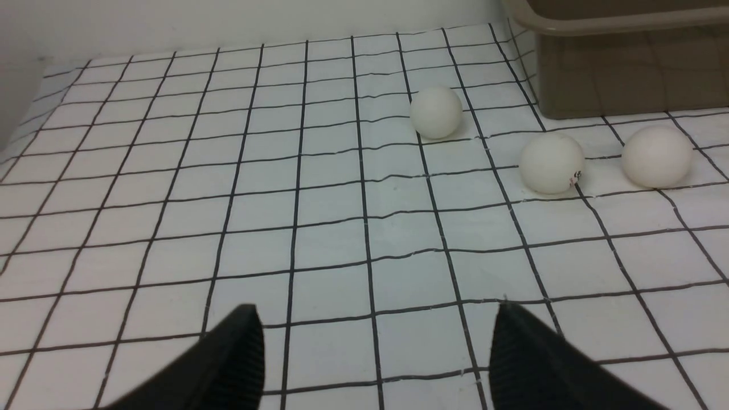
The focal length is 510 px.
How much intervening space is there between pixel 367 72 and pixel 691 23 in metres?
0.268

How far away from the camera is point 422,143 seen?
0.402m

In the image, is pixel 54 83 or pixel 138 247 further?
pixel 54 83

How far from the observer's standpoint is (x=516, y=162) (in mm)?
374

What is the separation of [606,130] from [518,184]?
0.095 meters

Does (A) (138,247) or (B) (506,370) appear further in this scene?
(A) (138,247)

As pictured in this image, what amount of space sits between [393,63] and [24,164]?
0.337 metres

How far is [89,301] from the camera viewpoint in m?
0.313

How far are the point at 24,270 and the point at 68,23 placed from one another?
329 mm

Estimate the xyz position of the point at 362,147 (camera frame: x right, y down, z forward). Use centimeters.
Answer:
(-0.4, -5.1, 40.5)

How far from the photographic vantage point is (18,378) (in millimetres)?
277

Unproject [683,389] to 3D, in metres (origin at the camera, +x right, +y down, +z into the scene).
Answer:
(0.147, 0.083, 0.240)

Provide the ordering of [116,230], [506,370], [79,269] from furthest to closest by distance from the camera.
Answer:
[116,230] > [79,269] > [506,370]

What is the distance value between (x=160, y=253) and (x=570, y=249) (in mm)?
258

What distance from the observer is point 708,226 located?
1.021 feet

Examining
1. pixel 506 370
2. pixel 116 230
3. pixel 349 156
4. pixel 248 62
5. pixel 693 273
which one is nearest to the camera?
pixel 506 370

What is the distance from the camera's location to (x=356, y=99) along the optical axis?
0.461 meters

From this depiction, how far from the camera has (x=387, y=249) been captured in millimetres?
321

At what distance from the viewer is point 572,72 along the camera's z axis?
0.366 m

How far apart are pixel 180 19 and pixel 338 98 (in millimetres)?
213

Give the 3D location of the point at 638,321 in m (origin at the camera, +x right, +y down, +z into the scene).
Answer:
(0.141, 0.057, 0.269)

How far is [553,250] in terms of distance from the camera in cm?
30.9
